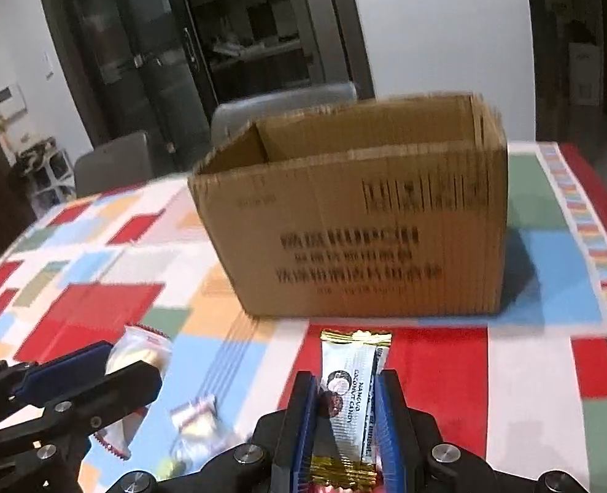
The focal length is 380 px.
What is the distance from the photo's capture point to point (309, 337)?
0.327 meters

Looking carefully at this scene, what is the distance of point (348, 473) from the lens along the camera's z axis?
0.102m

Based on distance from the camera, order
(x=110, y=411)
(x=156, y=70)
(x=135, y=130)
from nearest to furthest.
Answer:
(x=110, y=411) → (x=156, y=70) → (x=135, y=130)

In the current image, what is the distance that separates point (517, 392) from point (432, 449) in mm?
202

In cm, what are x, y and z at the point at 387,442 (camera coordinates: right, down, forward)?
(2.0, 4.8, 8.2)

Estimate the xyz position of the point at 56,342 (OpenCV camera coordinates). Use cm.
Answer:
(-34.8, 12.2, 43.4)

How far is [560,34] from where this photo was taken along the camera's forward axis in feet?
7.878

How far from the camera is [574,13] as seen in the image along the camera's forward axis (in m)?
2.236

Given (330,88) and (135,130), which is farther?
(135,130)

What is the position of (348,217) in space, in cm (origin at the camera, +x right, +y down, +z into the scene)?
(3.1, -2.0, 26.0)

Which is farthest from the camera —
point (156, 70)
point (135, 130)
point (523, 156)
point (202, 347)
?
point (135, 130)

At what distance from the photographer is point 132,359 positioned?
16.4 centimetres

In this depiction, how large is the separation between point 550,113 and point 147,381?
2.154 metres

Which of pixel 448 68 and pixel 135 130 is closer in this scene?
pixel 448 68

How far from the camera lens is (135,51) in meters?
1.582

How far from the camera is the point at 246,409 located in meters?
0.281

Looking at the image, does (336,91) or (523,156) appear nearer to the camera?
(523,156)

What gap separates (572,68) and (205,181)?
3448mm

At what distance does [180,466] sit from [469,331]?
0.255 metres

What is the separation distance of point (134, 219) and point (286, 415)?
694mm

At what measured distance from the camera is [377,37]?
1175 millimetres

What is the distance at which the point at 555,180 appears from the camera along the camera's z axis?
0.424 m

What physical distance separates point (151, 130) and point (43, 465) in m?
2.051
